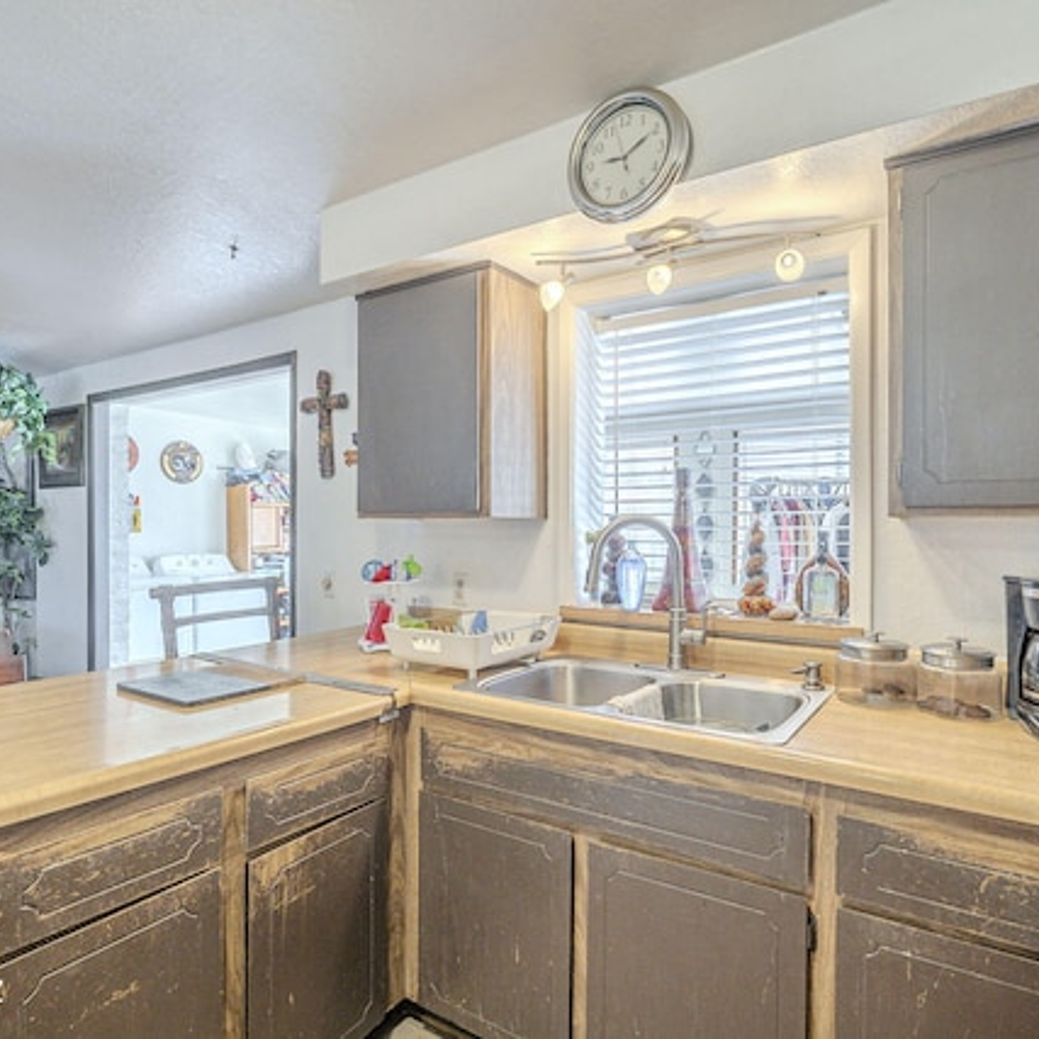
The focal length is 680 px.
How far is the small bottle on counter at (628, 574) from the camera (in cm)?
215.4
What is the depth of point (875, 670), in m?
1.533
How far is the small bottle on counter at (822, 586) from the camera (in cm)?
183.8
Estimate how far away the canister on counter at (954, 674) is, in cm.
142.9
